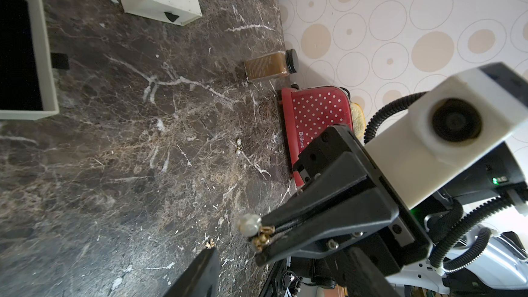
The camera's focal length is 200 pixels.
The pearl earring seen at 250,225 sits 0.021 m from the gripper's fingertips.
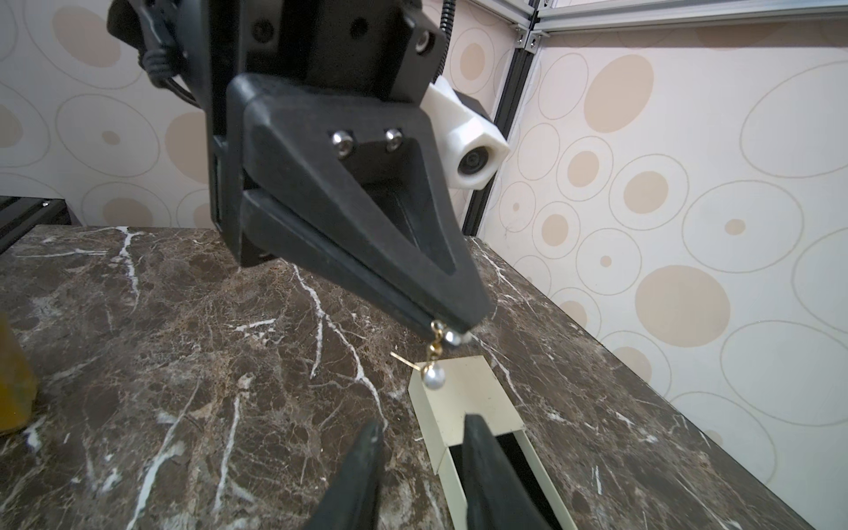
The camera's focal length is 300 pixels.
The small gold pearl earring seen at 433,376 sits 0.018 m from the gripper's fingertips.
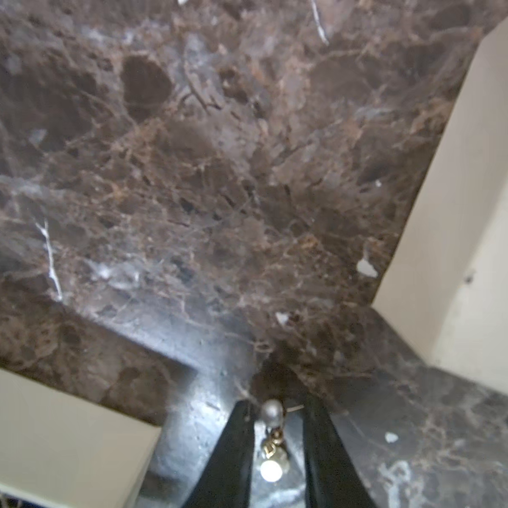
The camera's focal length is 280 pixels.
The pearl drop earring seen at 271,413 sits 0.003 m from the gripper's fingertips.
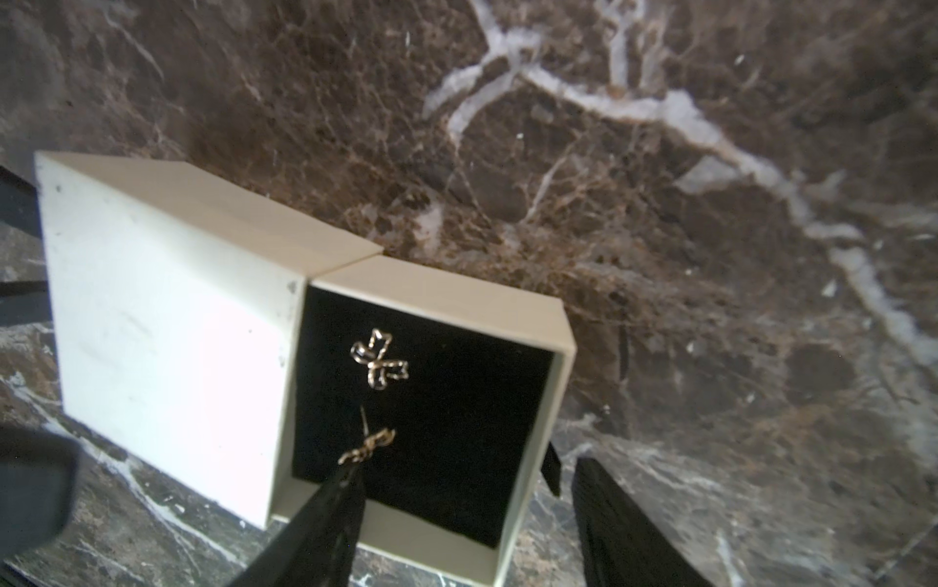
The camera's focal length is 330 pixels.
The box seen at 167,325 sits 0.089 m from the gripper's fingertips.
